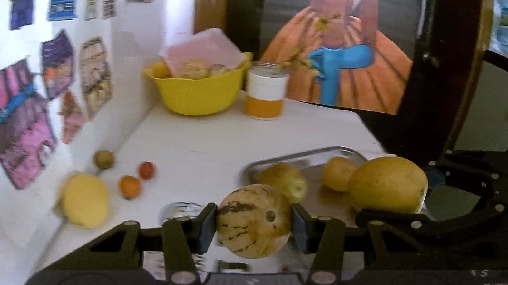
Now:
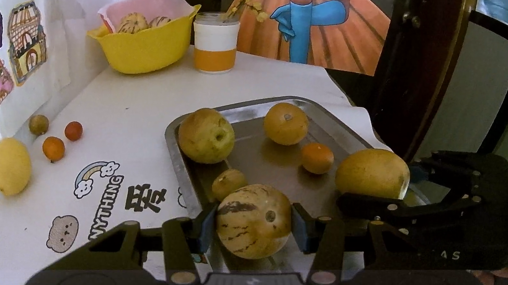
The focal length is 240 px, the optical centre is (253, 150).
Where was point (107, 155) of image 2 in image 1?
[186, 196]
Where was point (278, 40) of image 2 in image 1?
[311, 82]
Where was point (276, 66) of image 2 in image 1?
[316, 112]
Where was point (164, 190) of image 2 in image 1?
hidden
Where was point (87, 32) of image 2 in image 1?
[143, 70]
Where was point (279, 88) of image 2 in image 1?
[323, 136]
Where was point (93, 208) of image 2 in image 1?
hidden
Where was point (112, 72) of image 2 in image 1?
[165, 110]
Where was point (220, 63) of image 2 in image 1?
[271, 110]
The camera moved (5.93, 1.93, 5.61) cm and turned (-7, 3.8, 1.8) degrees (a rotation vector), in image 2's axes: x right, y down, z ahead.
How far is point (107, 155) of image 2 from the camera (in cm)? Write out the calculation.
In image 1: (186, 196)
Lens distortion: too large to triangulate
Estimated depth ≈ 22.8 cm
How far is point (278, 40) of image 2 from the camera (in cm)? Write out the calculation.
In image 1: (311, 82)
Lens distortion: too large to triangulate
Estimated depth ≈ 72.7 cm
